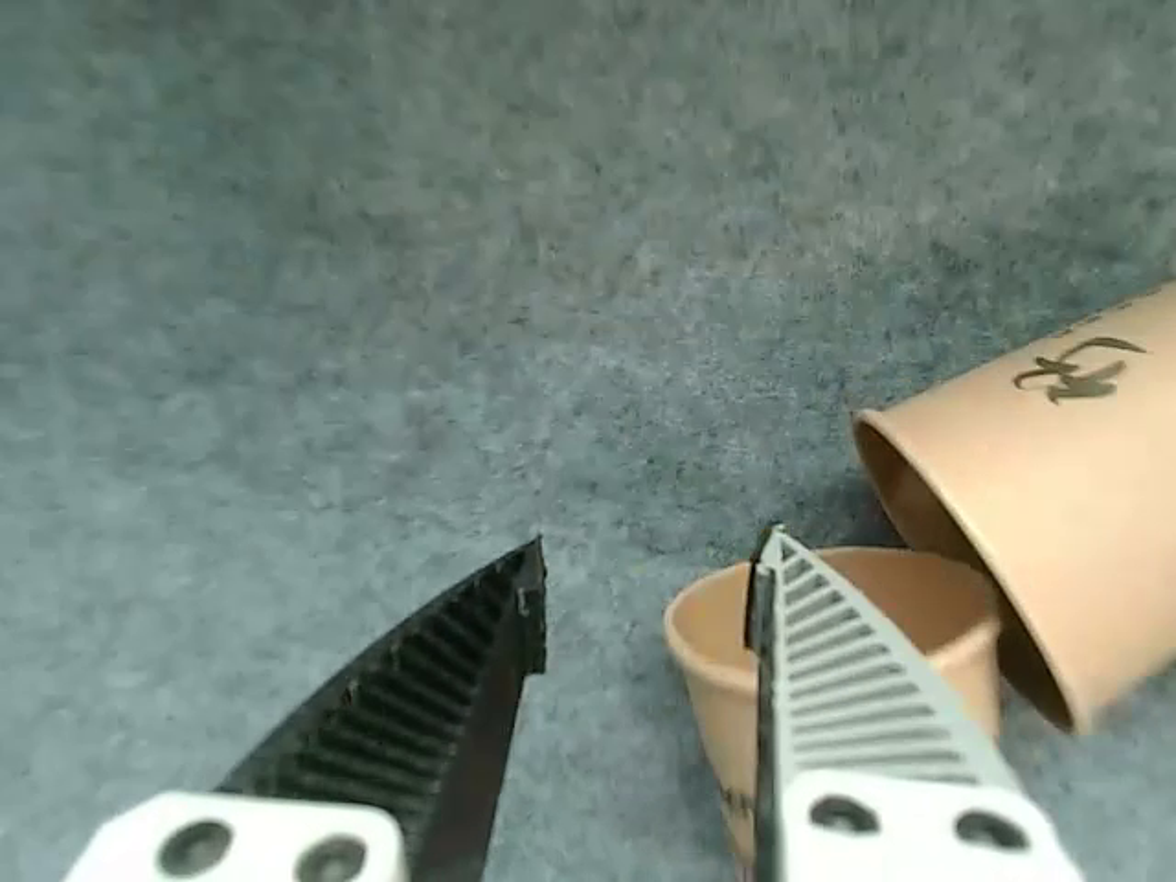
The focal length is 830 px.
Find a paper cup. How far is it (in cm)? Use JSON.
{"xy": [1026, 469], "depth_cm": 14.9}
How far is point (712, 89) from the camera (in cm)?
22.8
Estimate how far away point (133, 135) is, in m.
0.276
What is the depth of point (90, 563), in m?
0.272
